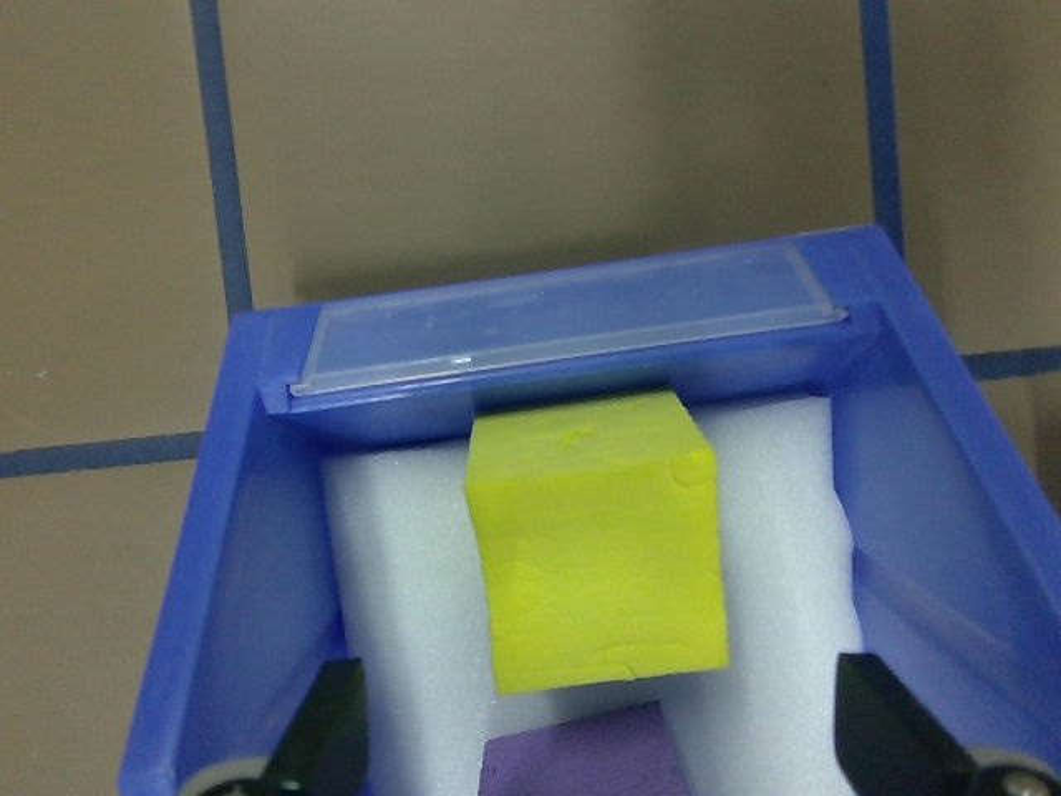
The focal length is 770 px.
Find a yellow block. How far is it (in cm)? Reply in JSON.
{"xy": [591, 496], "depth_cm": 19.0}
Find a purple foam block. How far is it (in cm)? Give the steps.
Pixel: (617, 753)
Opposite edges: (484, 749), (673, 749)
Span in the image = 673 - 484 = 189 px
Real span: about 6.2 cm
Distance = focal length * real span / span in the image = 770 * 6.2 / 189 = 25.3 cm
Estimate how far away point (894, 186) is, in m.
0.279
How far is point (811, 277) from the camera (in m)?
0.221
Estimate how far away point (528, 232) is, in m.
0.285
